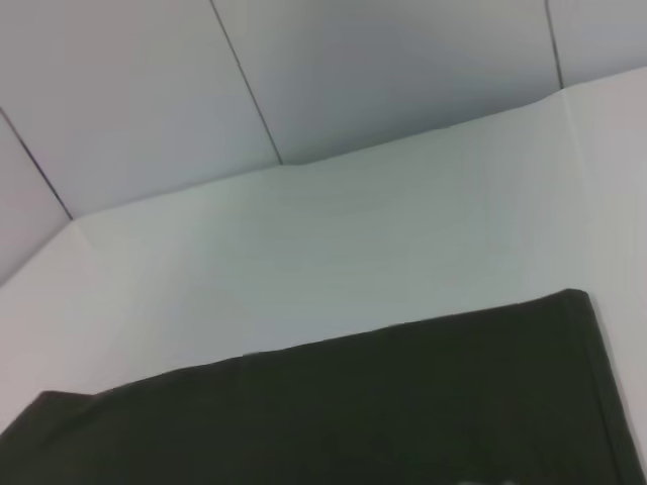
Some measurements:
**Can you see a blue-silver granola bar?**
no

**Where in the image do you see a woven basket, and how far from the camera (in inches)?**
not in frame

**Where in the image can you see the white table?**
column 333, row 252

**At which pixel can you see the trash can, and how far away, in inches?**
not in this picture

